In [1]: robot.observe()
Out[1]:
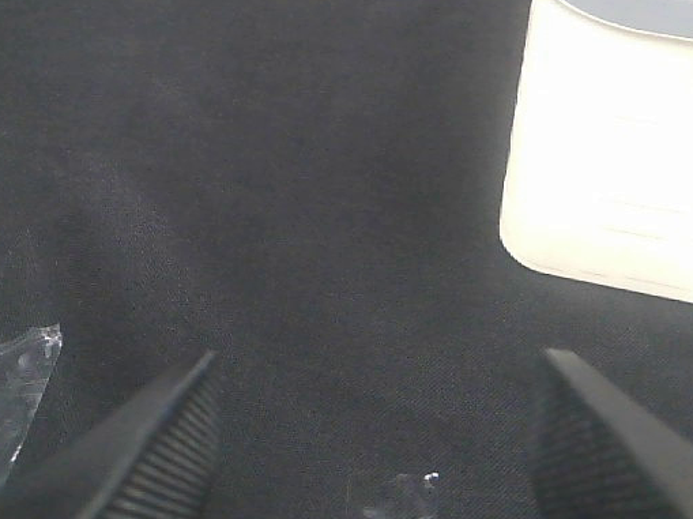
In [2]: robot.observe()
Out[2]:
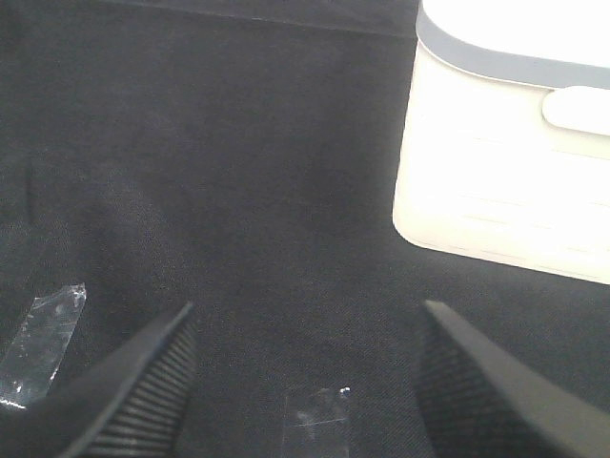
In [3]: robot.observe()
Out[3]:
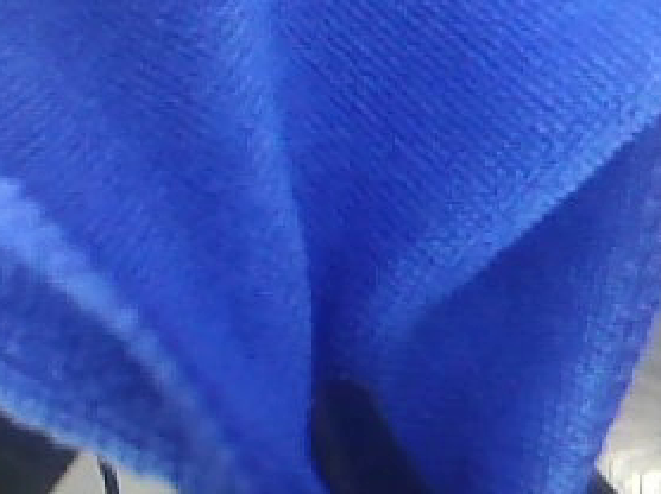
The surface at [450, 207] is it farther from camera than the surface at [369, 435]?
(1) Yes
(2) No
(1) Yes
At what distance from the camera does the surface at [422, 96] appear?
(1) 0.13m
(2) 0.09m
(1) 0.13m
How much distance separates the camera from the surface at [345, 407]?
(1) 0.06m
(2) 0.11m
(2) 0.11m
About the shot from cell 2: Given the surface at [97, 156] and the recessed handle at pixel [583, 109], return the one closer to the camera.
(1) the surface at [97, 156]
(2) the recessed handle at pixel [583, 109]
(2) the recessed handle at pixel [583, 109]
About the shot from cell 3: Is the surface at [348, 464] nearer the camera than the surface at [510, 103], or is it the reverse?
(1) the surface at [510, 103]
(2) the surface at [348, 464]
(2) the surface at [348, 464]
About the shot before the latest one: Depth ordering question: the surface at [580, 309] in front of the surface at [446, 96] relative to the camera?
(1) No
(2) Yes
(1) No
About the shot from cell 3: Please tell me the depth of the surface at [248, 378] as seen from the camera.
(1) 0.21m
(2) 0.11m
(2) 0.11m
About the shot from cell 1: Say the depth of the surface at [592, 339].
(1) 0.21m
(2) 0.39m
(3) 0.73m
(2) 0.39m
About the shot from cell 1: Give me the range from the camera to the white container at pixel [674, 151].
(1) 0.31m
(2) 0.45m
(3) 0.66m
(1) 0.31m
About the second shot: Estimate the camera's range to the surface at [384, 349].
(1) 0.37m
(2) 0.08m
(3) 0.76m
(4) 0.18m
(1) 0.37m
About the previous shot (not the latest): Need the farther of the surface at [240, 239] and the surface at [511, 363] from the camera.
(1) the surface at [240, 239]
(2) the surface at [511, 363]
(1) the surface at [240, 239]
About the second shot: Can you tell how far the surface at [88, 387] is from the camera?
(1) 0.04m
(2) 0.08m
(2) 0.08m
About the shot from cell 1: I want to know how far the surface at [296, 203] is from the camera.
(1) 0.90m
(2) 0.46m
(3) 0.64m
(2) 0.46m
